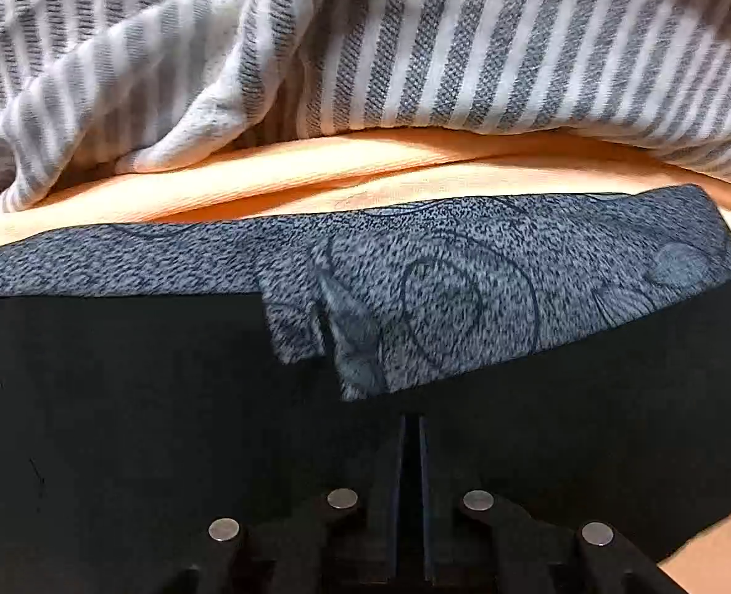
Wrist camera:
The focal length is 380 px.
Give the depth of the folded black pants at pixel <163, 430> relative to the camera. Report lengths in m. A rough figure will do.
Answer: It's roughly 0.12 m from the lens.
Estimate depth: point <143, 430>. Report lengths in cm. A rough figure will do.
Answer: It's about 12 cm away.
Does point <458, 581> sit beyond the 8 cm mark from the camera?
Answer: no
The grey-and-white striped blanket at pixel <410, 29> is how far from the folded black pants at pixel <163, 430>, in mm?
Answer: Around 174 mm.
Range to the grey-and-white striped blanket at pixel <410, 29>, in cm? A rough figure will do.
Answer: Roughly 12 cm from the viewpoint.
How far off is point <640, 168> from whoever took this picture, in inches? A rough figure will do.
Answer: The camera is 7 in from point <640, 168>.
